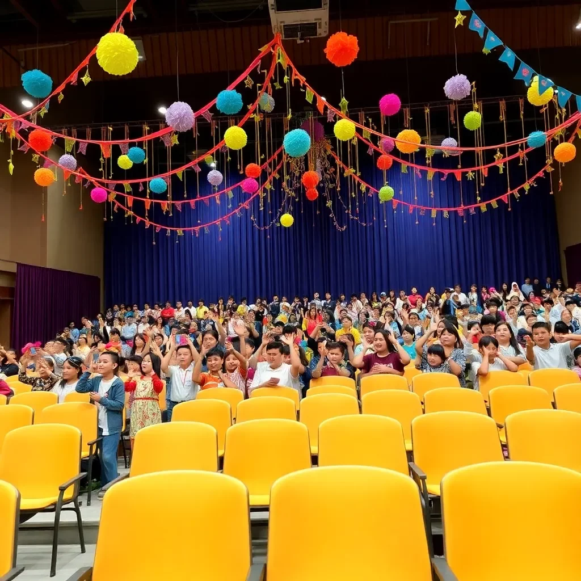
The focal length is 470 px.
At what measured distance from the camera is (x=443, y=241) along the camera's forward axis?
16.5 m

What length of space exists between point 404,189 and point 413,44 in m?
7.46

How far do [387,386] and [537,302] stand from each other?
308 inches

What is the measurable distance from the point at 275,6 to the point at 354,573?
20.2 ft

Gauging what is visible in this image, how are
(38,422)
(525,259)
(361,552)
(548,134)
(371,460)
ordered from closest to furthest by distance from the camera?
1. (361,552)
2. (371,460)
3. (38,422)
4. (548,134)
5. (525,259)

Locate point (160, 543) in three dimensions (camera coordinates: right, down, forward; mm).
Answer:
(-493, 960, 1784)

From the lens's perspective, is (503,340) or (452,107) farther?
(452,107)

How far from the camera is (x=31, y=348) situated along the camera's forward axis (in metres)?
8.23

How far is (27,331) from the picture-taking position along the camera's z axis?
12.6m

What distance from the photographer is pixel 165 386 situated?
215 inches

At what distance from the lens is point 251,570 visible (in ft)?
5.53

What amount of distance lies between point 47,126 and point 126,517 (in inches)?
540

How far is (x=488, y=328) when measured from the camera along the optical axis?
542 cm

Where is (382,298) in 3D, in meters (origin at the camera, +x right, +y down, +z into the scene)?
(2.75, 0.25, 14.02)

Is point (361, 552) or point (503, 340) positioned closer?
point (361, 552)

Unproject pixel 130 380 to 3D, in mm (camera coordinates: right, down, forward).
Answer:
(-1511, 851, 4441)

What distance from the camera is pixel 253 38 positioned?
9117 millimetres

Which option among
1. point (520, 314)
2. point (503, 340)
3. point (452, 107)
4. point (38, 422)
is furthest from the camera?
point (520, 314)

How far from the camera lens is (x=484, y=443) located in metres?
2.79

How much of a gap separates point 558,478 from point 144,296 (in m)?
17.0

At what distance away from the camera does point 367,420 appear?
2.88 metres

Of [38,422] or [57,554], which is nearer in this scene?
[57,554]

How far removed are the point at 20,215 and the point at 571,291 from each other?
14717 mm
